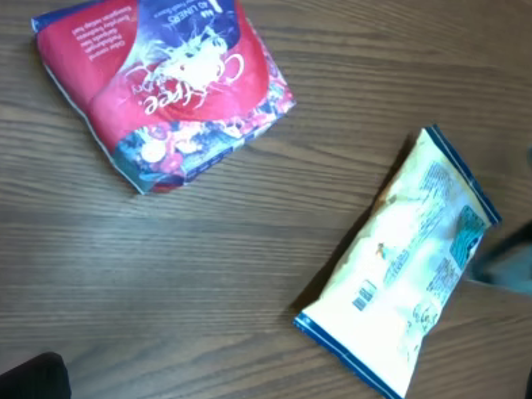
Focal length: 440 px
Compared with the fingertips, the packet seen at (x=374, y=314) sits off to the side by 7.2 cm right.
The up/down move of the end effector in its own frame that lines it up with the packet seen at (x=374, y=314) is 16.1 cm down.
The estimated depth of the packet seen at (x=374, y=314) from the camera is 37.2 cm.
